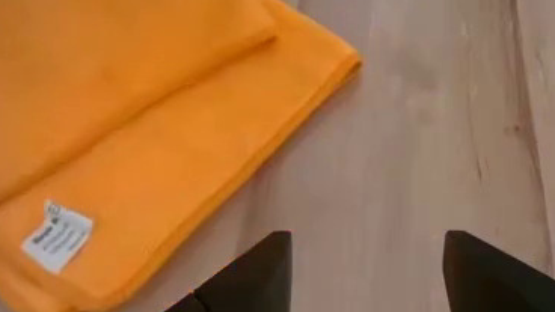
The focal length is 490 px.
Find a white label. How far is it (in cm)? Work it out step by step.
Pixel: (56, 240)
Edges: (41, 264), (72, 211)
Size in pixels = √((72 - 41)² + (264 - 211)²) = 61 px
Real size ≈ 2.4 cm
Distance = focal length · real size / size in pixels = 490 · 2.4 / 61 = 19.3 cm
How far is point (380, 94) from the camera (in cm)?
26.4
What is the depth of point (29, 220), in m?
0.198
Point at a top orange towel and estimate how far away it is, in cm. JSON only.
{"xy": [26, 35], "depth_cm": 21.5}
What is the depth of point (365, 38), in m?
0.287
